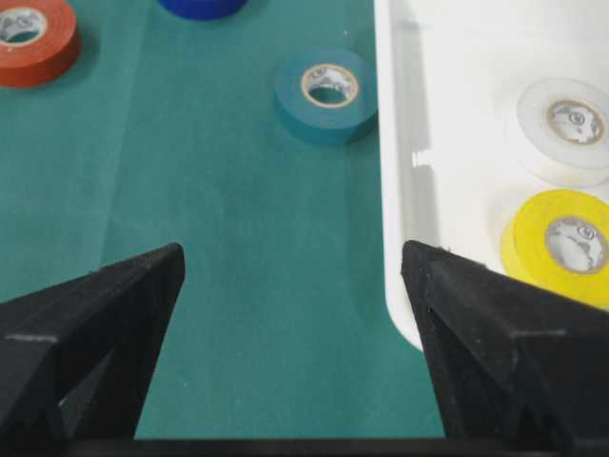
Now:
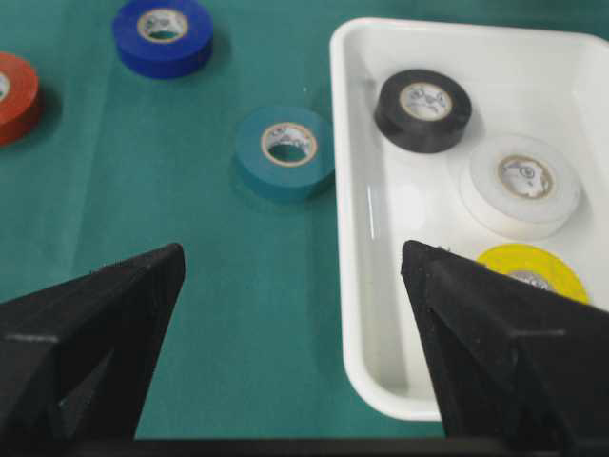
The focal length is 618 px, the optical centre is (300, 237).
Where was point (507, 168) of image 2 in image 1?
[556, 113]
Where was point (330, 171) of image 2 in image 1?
[373, 113]
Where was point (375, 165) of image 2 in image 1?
[418, 108]
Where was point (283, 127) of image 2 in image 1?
[323, 68]
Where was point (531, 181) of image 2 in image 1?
[580, 127]
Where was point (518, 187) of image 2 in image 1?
[567, 132]
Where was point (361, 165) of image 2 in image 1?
[403, 108]
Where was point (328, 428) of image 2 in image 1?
[367, 370]
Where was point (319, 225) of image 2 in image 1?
[359, 168]
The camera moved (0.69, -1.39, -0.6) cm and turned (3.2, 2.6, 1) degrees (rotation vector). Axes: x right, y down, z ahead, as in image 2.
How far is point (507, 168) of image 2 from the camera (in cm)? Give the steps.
Same point in image 1: (556, 113)
Lens distortion: small
Without the rotation = (556, 113) rotated by (-3.2, -2.6, -1) degrees = (520, 146)
Shift in y = 146 − 168 = -22 px
Pixels from centre = 146 − 237 = -91 px
Depth = (focal length × move down − pixels from centre × move ahead) / shift = (618 × (-1.39) − (-91) × (-0.6)) / (-22) = (-859.02 − 54.6) / (-22) = -913.62 / (-22) = 41.5 cm
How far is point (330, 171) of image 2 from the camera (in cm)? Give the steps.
Same point in image 1: (373, 113)
Lens distortion: small
Without the rotation = (373, 113) rotated by (-3.2, -2.6, -1) degrees = (342, 148)
Shift in y = 148 − 171 = -23 px
Pixels from centre = 148 − 237 = -89 px
Depth = (focal length × move down − pixels from centre × move ahead) / shift = (618 × (-1.39) − (-89) × (-0.6)) / (-23) = (-859.02 − 53.4) / (-23) = -912.42 / (-23) = 39.7 cm
